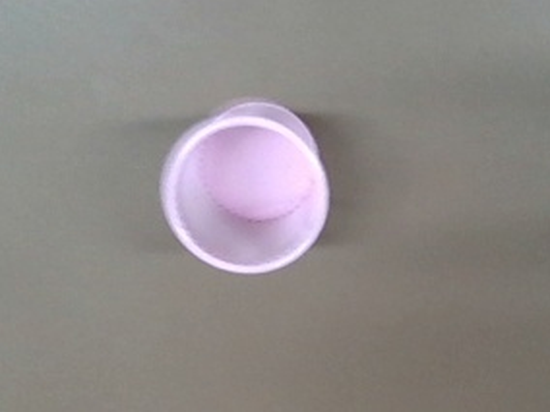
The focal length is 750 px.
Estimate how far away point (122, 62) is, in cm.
48.2
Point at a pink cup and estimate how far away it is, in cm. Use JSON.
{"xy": [244, 190], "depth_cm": 49.9}
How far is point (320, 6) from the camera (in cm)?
47.4
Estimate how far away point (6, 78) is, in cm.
48.3
